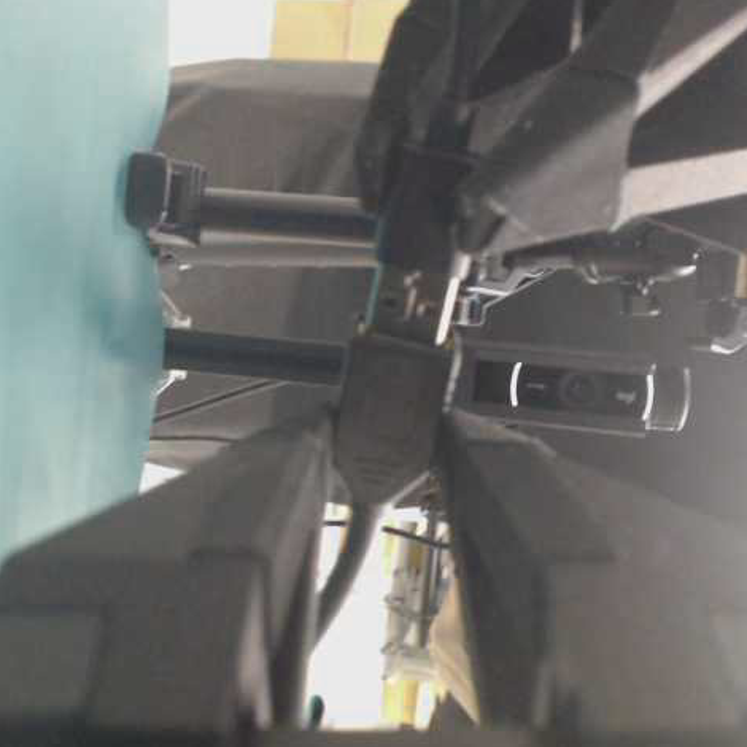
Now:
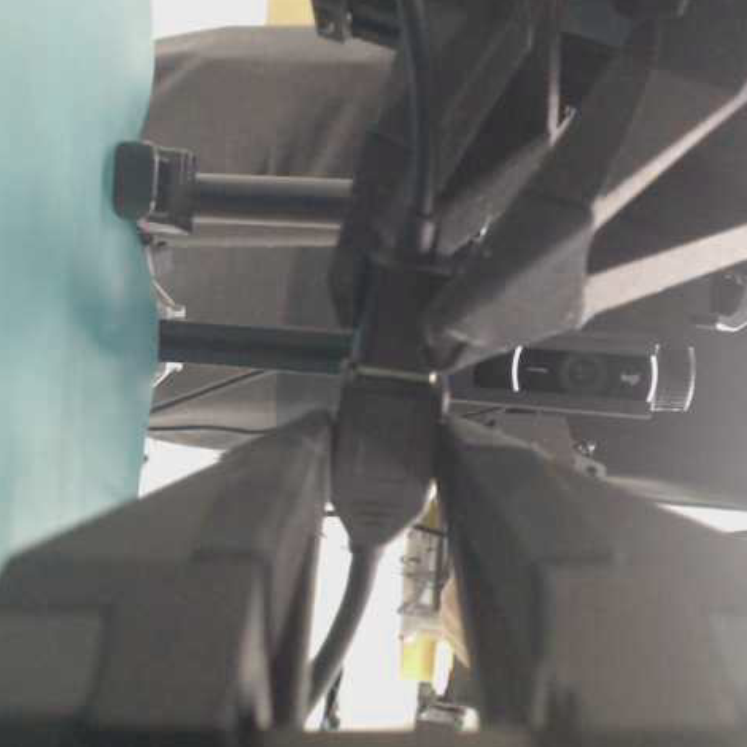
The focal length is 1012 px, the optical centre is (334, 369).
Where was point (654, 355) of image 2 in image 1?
[650, 374]
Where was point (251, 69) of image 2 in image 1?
[259, 98]
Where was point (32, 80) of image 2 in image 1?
[52, 89]
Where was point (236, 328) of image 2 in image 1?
[241, 338]
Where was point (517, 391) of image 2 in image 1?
[515, 406]
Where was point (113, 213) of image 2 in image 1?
[125, 223]
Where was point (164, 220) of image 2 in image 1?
[174, 231]
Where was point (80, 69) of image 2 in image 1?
[97, 82]
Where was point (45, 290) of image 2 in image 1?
[57, 293]
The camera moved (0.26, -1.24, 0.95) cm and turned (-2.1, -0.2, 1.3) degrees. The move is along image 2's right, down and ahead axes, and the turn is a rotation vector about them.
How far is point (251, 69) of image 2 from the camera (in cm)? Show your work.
Same point in image 1: (259, 98)
Lens distortion: small
Corrected for the turn = (259, 98) rotated by (2.1, 0.2, -1.3) degrees = (255, 60)
Parallax in y = 60 − 69 = -9 px, too small to triangulate
Depth ≈ 104.0 cm
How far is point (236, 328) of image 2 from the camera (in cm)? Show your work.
Same point in image 1: (241, 338)
Lens distortion: small
Corrected for the turn = (241, 338) rotated by (2.1, 0.2, -1.3) degrees = (243, 303)
Parallax in y = 303 − 328 = -25 px
Pixels from centre = 303 − 369 = -66 px
Depth = (focal length × move down − pixels from centre × move ahead) ÷ parallax = (1012 × (-1.24) − (-66) × 0.95) ÷ (-25) = (-1254.88 − (-62.7)) ÷ (-25) = -1192.18 ÷ (-25) = 47.7 cm
